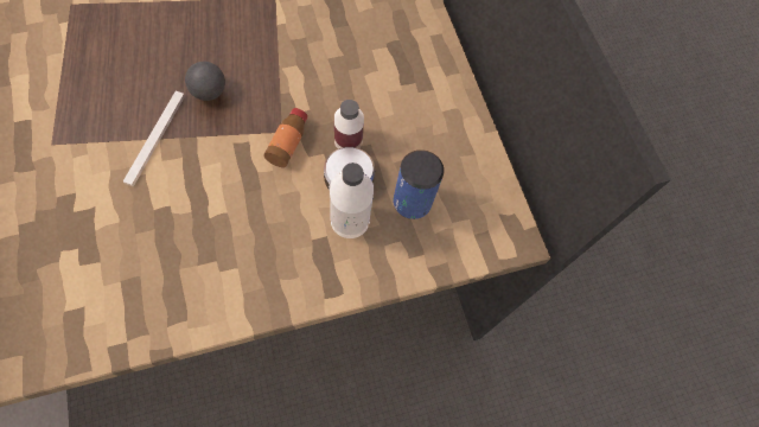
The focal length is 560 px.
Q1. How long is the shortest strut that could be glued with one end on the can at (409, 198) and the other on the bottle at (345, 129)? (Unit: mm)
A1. 102 millimetres

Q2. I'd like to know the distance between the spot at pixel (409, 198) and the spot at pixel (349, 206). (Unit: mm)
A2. 110 millimetres

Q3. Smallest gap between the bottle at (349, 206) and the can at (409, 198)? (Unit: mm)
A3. 46 millimetres

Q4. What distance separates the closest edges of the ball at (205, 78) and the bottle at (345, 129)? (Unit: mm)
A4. 207 millimetres

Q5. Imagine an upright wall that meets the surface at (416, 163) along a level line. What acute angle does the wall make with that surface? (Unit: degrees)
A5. 90 degrees

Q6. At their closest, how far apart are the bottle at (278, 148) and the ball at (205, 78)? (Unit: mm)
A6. 120 millimetres

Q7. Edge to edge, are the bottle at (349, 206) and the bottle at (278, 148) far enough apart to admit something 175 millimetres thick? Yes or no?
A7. no

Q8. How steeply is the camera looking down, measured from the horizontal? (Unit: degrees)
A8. 66 degrees

